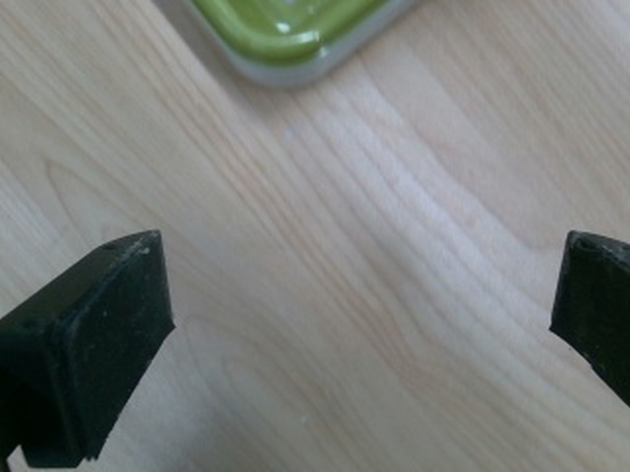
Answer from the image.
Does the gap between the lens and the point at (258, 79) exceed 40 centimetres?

no

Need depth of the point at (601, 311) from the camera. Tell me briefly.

I'd estimate 7.6 centimetres.

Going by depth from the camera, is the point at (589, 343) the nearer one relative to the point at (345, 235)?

yes

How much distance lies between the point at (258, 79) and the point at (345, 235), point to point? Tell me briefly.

I'd say 6.3 centimetres.

